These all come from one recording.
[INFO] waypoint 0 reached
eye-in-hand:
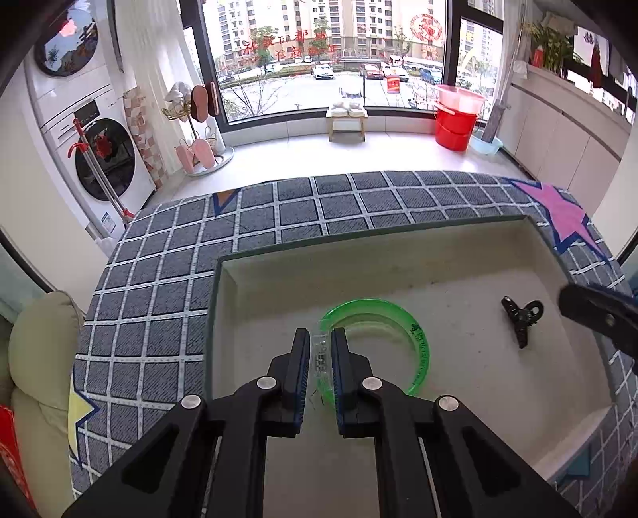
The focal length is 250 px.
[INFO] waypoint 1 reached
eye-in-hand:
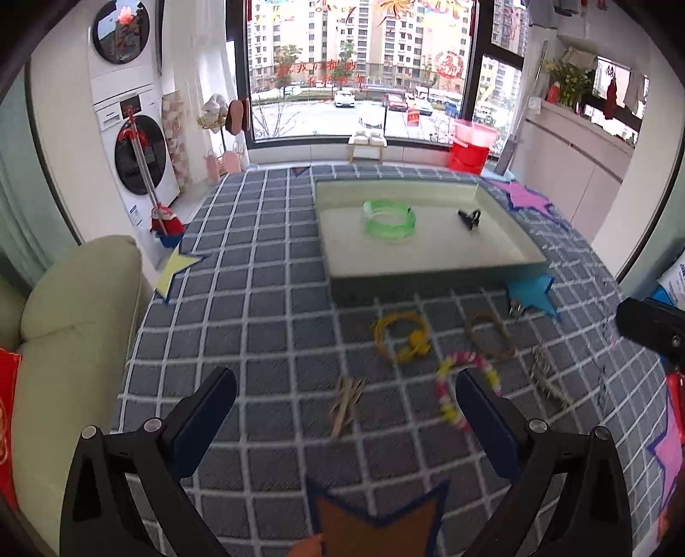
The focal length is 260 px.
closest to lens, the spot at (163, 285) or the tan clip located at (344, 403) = the tan clip located at (344, 403)
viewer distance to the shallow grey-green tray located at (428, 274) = 10 inches
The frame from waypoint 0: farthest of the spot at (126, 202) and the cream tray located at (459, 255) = the spot at (126, 202)
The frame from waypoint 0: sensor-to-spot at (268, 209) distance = 10 inches
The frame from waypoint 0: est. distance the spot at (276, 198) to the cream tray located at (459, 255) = 8 inches
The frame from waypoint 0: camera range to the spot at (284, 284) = 7 inches
